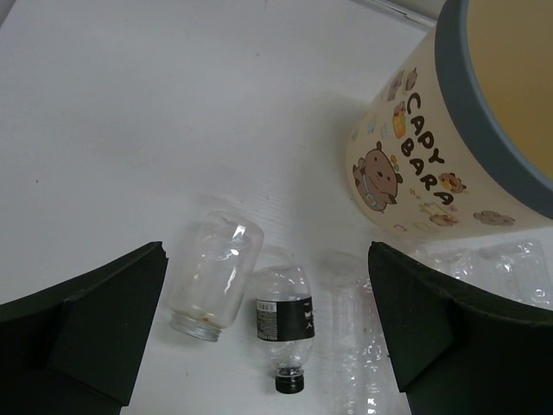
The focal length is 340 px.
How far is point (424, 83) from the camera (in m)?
0.270
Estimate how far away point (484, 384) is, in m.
0.069
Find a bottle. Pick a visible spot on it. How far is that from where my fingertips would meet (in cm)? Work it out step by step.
Where the fingertips would meet: at (265, 249), depth ≈ 14.9 cm
Bottle: at (285, 304), depth ≈ 35.4 cm
Ahead = object depth - fingertip depth = 35.4 - 14.9 = 20.5 cm
Right of the fingertips ≈ 1.3 cm
Down from the fingertips ≈ 8.0 cm
Straight-line distance = sqrt(ahead^2 + right^2 + down^2) = sqrt(20.5^2 + 1.3^2 + 8.0^2) = 22.0 cm
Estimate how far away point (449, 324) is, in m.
0.081
